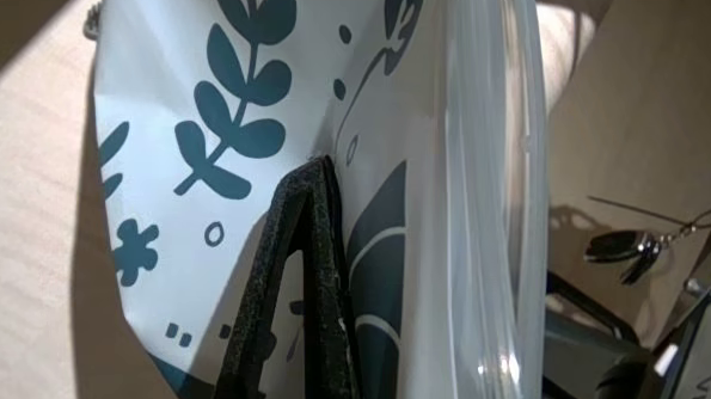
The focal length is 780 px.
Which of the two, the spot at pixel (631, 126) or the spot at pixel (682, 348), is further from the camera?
That's the spot at pixel (631, 126).
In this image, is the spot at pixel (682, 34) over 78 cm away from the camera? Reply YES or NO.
YES.
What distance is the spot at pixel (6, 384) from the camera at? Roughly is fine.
26 cm from the camera.
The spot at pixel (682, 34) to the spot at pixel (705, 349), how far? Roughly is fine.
Approximately 114 cm.
